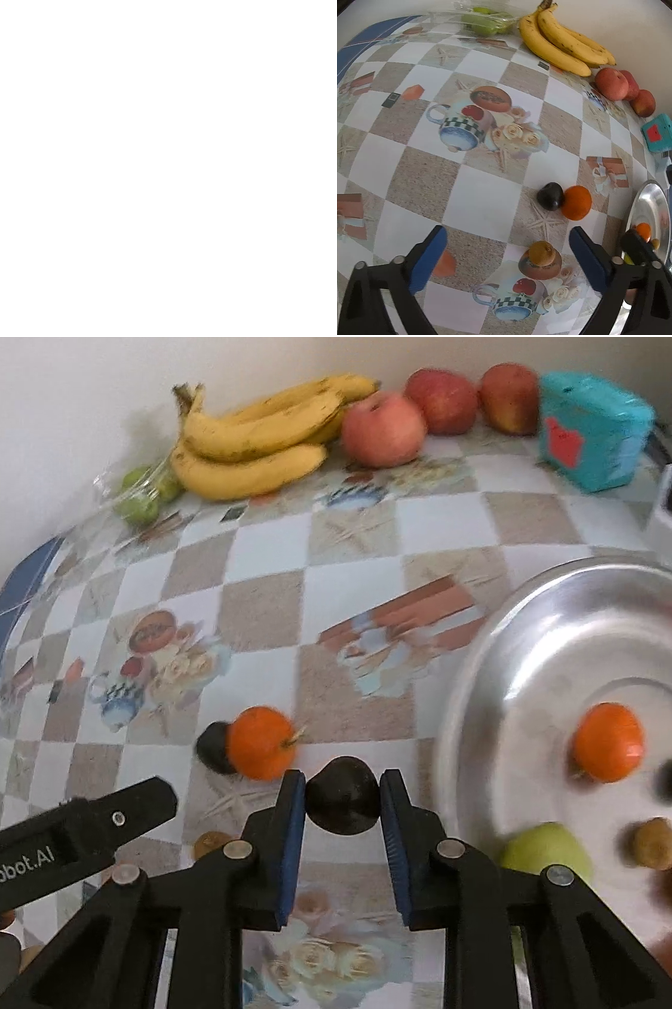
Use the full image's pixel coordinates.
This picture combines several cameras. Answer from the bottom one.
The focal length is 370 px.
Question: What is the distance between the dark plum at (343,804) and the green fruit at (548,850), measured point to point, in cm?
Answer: I'd say 8.1cm.

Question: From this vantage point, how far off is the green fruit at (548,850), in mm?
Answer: 109mm or so.

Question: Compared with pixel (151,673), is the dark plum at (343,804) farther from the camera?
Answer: no

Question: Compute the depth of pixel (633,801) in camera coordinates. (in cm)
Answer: 12.8cm from the camera.

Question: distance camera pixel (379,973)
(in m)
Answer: Estimated at 0.127m.

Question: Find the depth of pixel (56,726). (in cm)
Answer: I'd estimate 25.7cm.

